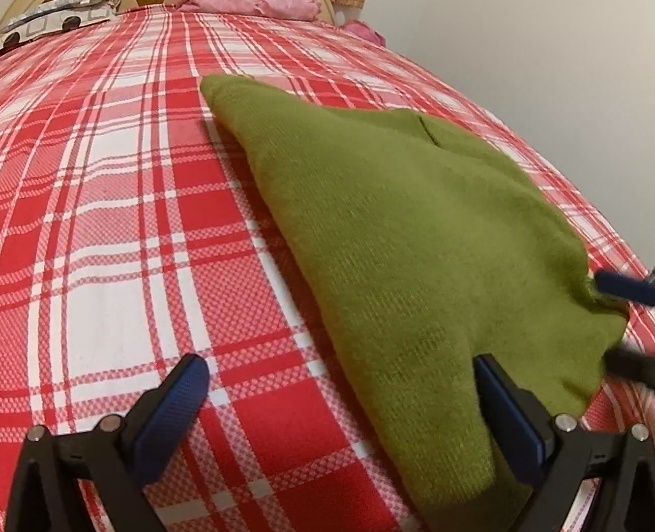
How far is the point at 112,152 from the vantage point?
0.594 ft

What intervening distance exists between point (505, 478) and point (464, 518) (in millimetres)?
21

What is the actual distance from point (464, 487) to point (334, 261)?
0.315 ft

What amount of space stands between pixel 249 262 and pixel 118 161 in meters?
0.14

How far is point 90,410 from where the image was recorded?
0.281 feet

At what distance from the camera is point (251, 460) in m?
0.09

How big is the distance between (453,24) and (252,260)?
1912 mm

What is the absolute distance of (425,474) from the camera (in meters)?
0.09

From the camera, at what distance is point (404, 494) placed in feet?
0.31

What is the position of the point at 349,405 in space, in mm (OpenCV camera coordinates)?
(9, 57, 117)

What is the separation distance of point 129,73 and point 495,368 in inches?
18.34

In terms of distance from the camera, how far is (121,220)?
148 mm

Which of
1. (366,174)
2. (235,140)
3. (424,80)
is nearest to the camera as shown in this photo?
(366,174)

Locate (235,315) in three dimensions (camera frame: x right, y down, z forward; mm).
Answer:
(-41, 22, 132)

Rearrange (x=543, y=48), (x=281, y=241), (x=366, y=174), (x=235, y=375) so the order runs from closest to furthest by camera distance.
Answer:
1. (x=235, y=375)
2. (x=366, y=174)
3. (x=281, y=241)
4. (x=543, y=48)

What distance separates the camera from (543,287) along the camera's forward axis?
0.16 m

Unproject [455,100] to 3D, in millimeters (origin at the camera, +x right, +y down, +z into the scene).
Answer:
(254, -331, 518)

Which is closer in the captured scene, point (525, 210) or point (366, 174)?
point (366, 174)

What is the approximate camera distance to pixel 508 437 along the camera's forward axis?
2.79 inches

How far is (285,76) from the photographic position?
0.34 m

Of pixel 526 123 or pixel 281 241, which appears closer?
pixel 281 241

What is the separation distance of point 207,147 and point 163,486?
8.39 inches
